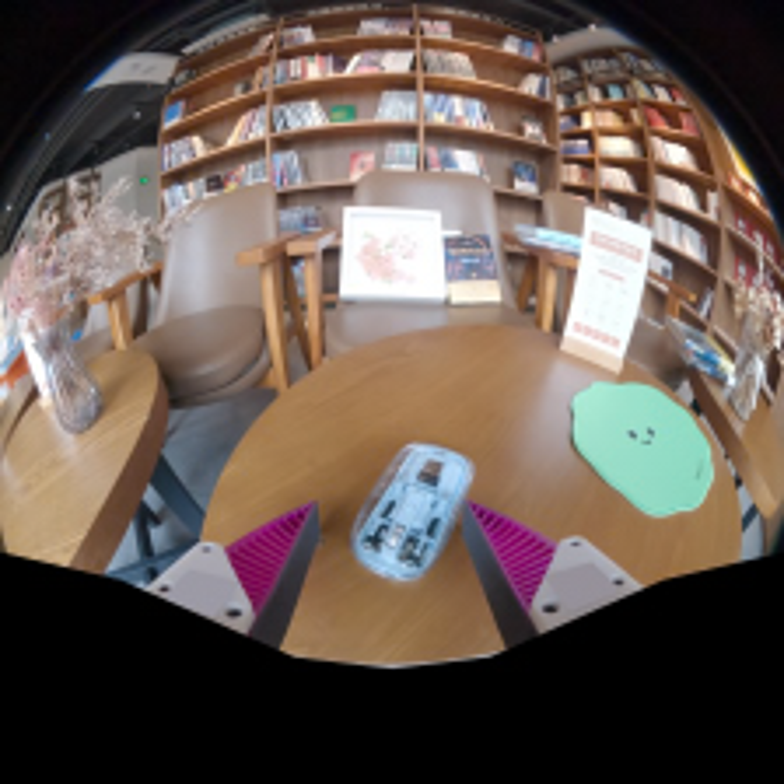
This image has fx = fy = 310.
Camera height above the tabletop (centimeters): 19
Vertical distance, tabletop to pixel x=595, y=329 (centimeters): 5
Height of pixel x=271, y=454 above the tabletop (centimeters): 0
